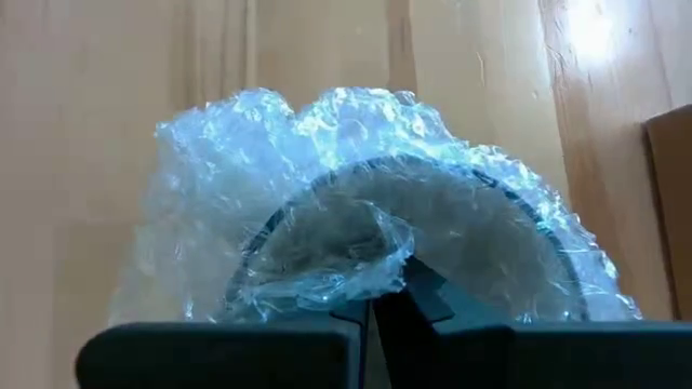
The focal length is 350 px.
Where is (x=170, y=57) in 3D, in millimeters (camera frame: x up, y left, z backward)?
(61, 78, -155)

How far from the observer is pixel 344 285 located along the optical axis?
0.232ft

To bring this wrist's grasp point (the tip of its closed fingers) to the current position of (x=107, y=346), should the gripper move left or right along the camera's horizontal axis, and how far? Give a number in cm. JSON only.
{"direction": "left", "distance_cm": 3.3}

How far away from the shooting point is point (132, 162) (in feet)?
0.49

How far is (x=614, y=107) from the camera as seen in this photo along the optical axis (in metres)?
0.20

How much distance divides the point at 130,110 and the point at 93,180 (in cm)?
3.3

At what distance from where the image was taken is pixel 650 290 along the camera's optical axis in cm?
19.1

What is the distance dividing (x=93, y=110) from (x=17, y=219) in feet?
0.17

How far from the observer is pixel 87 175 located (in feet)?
0.47

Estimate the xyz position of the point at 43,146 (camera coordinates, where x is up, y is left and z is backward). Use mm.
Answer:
(20, 124, -143)

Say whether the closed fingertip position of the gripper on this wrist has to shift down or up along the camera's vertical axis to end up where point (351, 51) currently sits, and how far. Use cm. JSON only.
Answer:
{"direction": "up", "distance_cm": 8.9}

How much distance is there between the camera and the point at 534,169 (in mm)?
182

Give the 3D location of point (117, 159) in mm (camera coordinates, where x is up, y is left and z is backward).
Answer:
(16, 97, -147)

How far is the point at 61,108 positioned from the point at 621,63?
0.29m

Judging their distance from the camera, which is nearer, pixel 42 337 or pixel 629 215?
pixel 42 337

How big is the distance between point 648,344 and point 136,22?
19.4 centimetres

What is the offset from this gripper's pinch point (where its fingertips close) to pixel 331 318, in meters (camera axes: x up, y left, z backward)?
(-0.002, 0.013, 0.051)

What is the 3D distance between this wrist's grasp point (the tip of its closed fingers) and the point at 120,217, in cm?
11.2

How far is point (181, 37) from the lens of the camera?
15.6cm

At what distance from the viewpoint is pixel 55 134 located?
0.472ft

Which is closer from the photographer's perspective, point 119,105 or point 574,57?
point 119,105

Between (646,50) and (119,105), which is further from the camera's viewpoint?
(646,50)

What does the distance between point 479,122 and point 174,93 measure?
14.7cm

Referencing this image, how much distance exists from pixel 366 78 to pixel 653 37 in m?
0.18

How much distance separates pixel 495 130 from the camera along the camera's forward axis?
18.1cm
